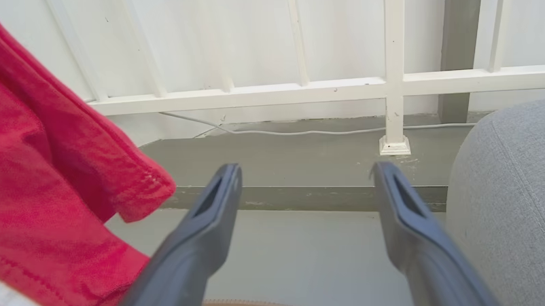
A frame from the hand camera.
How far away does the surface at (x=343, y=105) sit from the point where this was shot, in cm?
about 99.0 cm
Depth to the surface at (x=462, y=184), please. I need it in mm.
about 417 mm
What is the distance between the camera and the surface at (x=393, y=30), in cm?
about 63.4 cm
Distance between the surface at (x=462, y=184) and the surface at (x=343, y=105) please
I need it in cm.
about 60.2 cm
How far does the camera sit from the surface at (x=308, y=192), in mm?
about 743 mm
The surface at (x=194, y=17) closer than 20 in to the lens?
no
